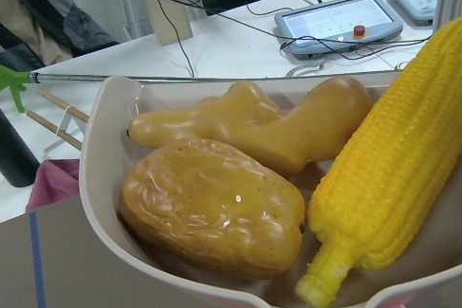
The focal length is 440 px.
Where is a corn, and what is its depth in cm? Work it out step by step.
Pixel: (371, 203)
Edge pixels: (360, 126), (445, 183)
Size in pixels = √((445 - 360)² + (183 - 126)²) = 102 px
Real size ≈ 4.7 cm
Depth = focal length · real size / size in pixels = 440 · 4.7 / 102 = 20.3 cm
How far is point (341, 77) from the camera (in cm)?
22.2
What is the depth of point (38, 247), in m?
0.659
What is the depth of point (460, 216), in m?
0.222
